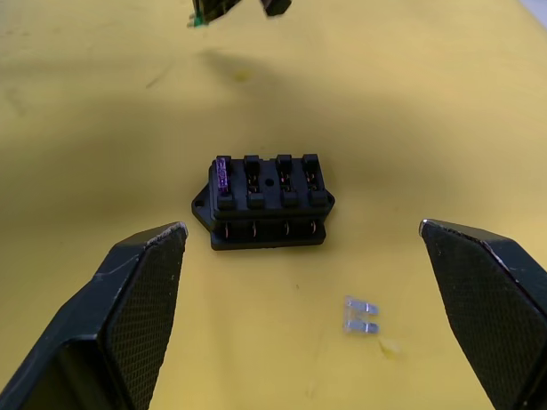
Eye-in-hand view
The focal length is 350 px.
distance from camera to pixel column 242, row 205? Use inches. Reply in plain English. From the lens, pixel column 242, row 205 is about 7.1 inches away.
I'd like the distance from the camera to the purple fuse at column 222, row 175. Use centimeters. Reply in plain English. The purple fuse at column 222, row 175 sits 18.4 centimeters from the camera.
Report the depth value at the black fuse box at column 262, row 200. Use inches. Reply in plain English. The black fuse box at column 262, row 200 is at a depth of 7.1 inches.
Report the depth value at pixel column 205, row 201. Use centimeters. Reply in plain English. The z-distance from the camera to pixel column 205, row 201 is 19.8 centimeters.
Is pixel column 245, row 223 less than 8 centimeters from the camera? No.
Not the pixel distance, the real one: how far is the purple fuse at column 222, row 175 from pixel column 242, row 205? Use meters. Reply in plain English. Straight-line distance, the purple fuse at column 222, row 175 to pixel column 242, row 205: 0.019 meters.
